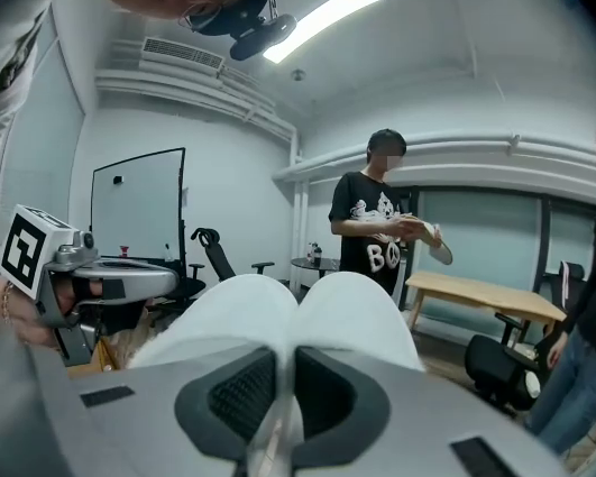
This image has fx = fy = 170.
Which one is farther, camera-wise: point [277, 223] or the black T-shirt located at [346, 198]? point [277, 223]
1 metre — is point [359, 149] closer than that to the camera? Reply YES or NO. NO
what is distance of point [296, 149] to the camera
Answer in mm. about 2588 millimetres
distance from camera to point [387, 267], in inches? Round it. about 32 inches
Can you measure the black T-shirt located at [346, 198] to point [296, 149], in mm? about 2148 millimetres
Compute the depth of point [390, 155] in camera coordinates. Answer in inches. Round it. about 31 inches
